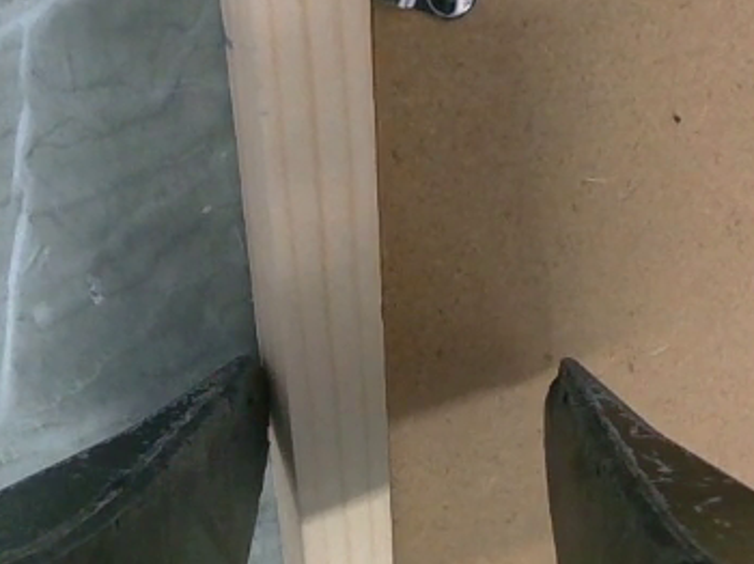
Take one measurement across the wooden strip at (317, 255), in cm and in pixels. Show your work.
Real span ≈ 1.8 cm
Opposite edges: (252, 259), (378, 252)
Span in the image = √((378 - 252)² + (259 - 252)²) = 126 px
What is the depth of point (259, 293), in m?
0.140
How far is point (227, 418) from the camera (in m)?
0.123
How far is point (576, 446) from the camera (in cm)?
11.5
